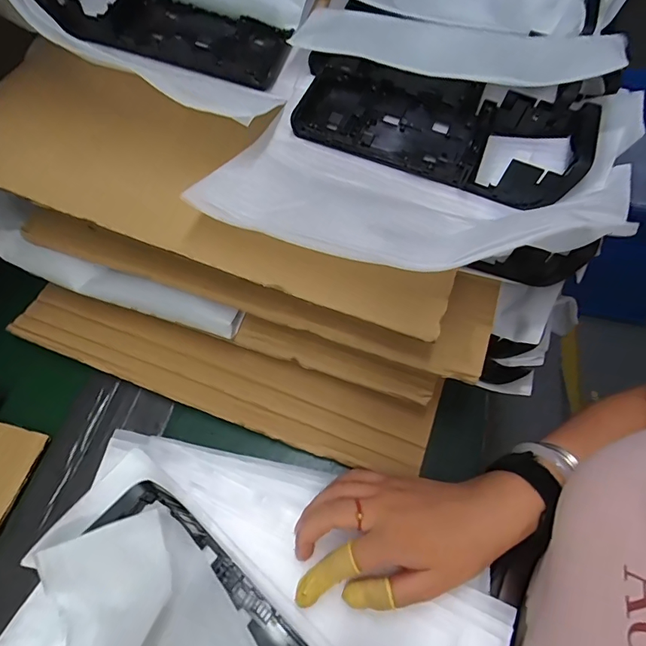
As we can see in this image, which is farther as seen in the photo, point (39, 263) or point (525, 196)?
point (39, 263)

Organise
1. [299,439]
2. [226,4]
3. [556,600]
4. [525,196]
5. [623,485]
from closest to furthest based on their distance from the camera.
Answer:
1. [623,485]
2. [556,600]
3. [525,196]
4. [299,439]
5. [226,4]

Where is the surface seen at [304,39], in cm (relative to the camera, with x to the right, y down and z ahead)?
(-1.6, -23.8, 37.0)

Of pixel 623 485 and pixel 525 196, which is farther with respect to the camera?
pixel 525 196

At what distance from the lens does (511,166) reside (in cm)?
30.4

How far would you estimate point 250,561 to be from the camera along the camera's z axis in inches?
11.90

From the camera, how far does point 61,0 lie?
360mm

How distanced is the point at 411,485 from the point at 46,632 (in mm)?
250

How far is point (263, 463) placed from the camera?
34.6cm

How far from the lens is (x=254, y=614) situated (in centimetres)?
28.5

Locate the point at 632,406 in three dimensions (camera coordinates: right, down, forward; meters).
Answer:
(0.253, 0.069, 0.360)

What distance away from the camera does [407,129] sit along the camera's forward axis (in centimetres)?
35.3

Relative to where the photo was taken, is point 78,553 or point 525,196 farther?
point 525,196

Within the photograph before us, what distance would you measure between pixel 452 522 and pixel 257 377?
187 mm

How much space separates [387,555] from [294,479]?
9.2cm

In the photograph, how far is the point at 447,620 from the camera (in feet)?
0.94

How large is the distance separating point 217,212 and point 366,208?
0.10 metres

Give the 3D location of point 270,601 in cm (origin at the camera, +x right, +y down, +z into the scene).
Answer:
(-3.5, 18.4, 29.1)

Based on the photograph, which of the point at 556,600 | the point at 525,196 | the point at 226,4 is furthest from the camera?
the point at 226,4

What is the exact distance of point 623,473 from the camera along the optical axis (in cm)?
24.6

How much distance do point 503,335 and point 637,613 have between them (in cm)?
17.6

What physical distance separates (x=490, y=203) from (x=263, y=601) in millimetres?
321

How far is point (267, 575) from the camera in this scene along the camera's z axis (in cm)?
30.0
